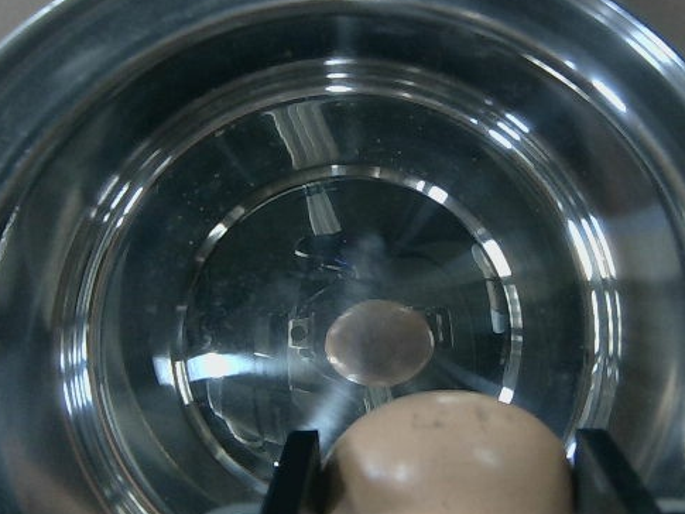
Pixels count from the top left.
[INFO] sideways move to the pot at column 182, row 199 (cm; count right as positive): -9
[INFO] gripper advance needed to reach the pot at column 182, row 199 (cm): 9
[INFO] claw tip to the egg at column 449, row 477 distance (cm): 3
